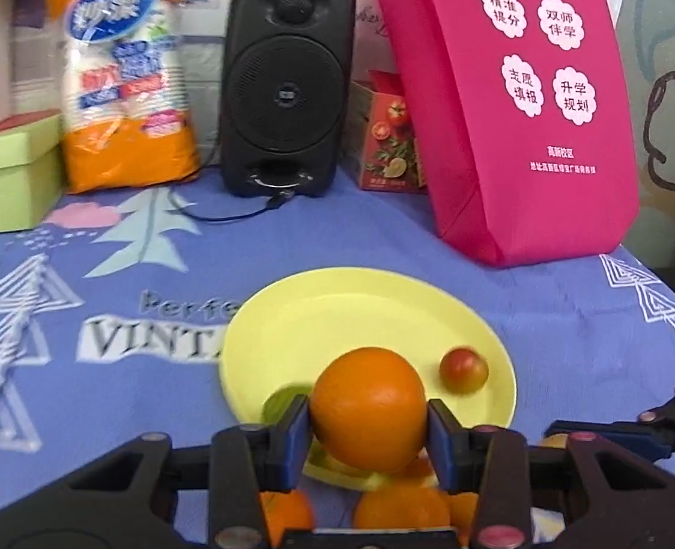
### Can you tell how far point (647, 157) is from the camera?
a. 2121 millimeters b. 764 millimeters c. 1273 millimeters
b

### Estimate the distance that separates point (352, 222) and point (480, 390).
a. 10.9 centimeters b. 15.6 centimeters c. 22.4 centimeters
c

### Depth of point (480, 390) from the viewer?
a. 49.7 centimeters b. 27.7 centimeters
b

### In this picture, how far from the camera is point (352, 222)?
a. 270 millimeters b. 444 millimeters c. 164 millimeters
b

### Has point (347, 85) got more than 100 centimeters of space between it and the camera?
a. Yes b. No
b

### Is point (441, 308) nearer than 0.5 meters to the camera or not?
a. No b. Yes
b

